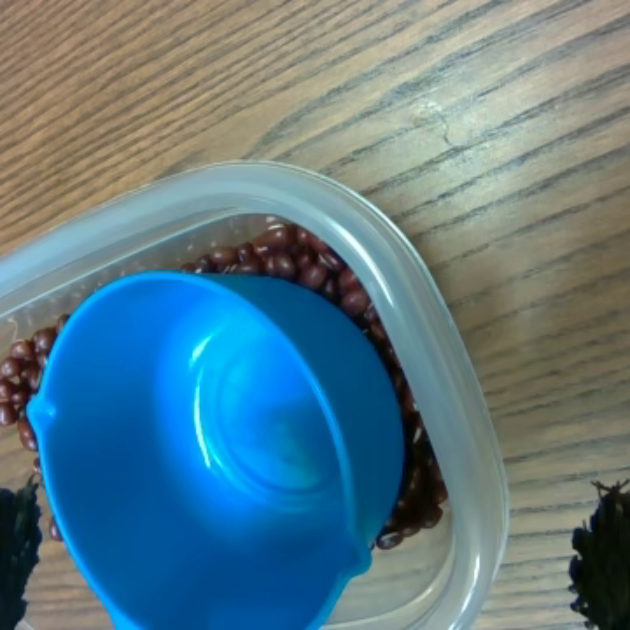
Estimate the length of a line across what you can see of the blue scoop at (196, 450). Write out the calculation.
Actual span ≈ 9.0 cm
Opposite edges: (41, 450), (403, 450)
Span in the image = 403 - 41 = 362 px
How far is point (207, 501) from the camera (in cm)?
16.6
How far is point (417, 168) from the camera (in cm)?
16.9
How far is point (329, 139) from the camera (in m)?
0.176
